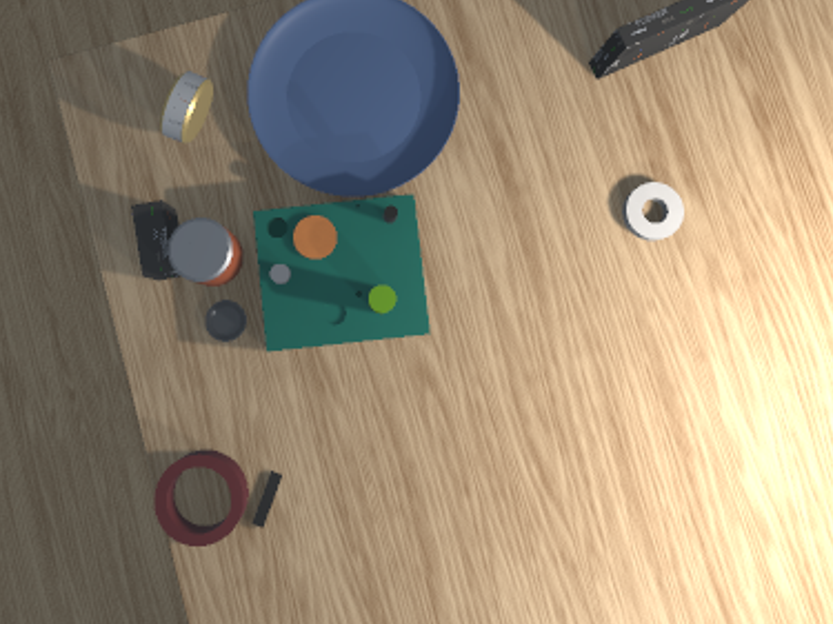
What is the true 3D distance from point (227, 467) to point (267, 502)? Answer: 0.075 meters
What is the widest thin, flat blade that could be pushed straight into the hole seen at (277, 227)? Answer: 0.025 meters
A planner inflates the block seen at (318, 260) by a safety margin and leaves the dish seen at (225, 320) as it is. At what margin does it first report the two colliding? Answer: 0.025 meters
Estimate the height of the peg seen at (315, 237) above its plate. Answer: 0.007 meters
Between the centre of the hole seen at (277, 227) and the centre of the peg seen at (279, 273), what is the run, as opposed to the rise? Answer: 0.056 meters
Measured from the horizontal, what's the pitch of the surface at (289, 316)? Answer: 0 deg
